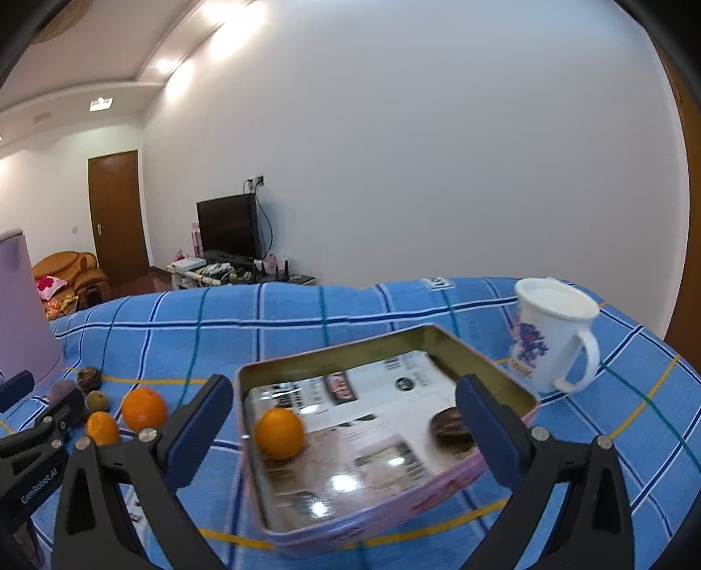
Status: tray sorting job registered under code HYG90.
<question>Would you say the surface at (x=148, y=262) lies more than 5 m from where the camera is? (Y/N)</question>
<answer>N.</answer>
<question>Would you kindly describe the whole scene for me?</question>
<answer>A table with a blue checked cloth holds a rectangular container, a mug and several fruits, with dark robot grippers reaching in from the near edge. Behind it is a room with pale walls, a television, a brown door and a brown leather seat.</answer>
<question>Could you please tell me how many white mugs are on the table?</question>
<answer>One mug</answer>
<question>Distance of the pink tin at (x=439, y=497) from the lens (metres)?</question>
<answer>0.12</answer>
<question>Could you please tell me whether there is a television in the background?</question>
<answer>Yes, there is.</answer>
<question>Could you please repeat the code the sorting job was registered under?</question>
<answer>HYG90</answer>
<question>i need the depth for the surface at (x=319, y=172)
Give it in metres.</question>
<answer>1.40</answer>
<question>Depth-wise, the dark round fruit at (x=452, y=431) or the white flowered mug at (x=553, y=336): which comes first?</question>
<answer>dark round fruit</answer>
